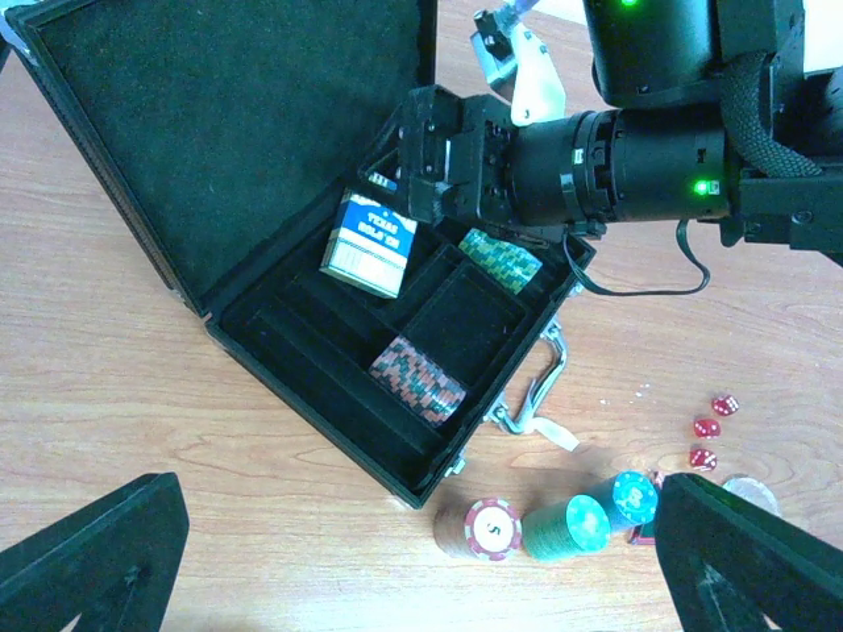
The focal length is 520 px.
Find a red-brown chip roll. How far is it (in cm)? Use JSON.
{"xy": [416, 381], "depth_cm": 38.7}
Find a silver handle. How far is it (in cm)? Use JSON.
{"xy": [547, 382], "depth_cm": 45.6}
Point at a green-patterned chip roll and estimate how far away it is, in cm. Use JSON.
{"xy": [501, 258], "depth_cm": 44.9}
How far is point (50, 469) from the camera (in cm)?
33.4
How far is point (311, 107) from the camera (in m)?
0.366
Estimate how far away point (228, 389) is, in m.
0.385
